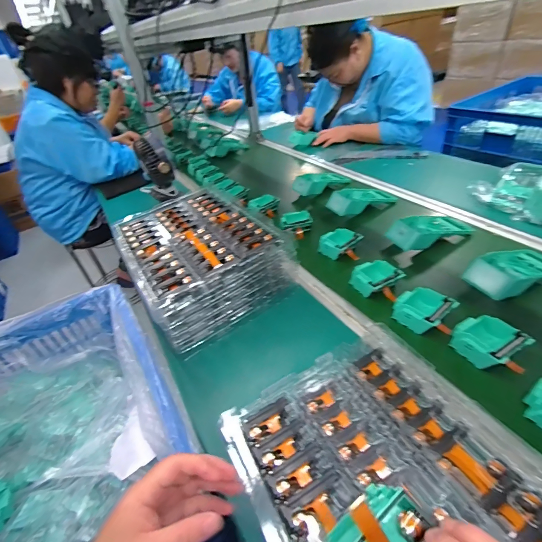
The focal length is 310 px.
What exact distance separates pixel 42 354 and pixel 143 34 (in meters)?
1.136

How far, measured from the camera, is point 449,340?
1.708 ft

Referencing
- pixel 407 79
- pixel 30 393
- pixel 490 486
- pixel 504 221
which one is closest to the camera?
pixel 490 486

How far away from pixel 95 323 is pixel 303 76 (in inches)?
47.60

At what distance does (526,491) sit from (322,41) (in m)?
1.371

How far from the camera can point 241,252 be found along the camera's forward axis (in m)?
0.567

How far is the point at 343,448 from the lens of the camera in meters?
0.378

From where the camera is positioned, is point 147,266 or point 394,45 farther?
point 394,45

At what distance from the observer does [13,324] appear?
57.2 centimetres

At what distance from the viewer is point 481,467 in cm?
34.3

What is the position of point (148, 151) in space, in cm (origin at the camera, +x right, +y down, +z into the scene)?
(-35.9, -34.7, 90.7)

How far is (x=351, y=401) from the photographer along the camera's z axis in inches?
16.13

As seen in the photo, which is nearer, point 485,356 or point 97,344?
point 485,356

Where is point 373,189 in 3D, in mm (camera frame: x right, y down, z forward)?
(307, -246, 956)

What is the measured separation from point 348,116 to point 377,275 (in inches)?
38.70

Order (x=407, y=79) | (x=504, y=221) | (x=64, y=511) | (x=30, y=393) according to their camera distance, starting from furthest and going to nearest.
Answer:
(x=407, y=79), (x=504, y=221), (x=30, y=393), (x=64, y=511)

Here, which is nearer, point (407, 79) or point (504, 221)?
point (504, 221)

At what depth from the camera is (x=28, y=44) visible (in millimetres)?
1212

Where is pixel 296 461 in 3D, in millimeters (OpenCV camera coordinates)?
(29, 216, 352)

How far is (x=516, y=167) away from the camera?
878mm

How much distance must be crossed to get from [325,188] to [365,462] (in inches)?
31.80

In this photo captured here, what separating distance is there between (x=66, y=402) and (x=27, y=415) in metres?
0.072

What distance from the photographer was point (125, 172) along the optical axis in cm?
134.6
